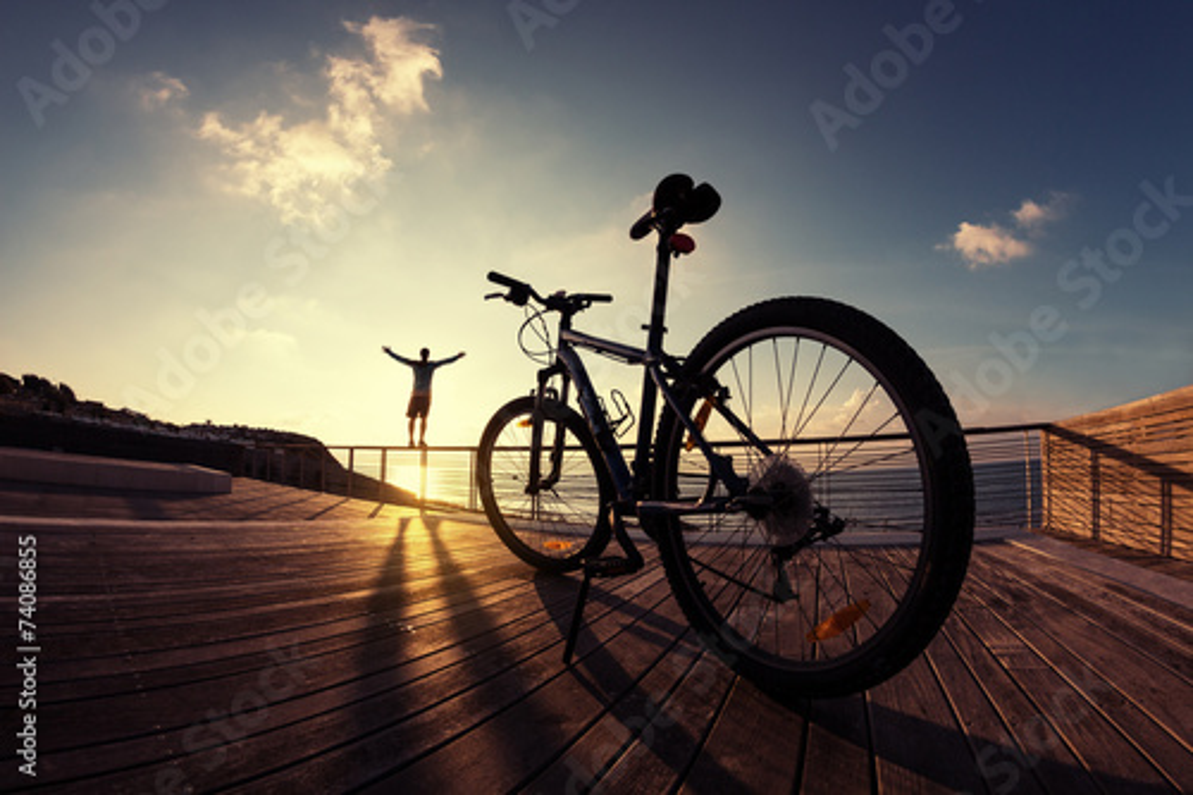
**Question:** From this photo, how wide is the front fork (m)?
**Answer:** ~0.13 m

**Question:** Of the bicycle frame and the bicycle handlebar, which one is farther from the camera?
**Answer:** The bicycle handlebar

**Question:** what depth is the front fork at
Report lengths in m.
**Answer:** ~2.56 m

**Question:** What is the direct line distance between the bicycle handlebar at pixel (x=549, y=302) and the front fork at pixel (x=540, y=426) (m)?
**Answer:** ~0.51 m

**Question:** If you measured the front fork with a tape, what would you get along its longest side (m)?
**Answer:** ~0.50 m

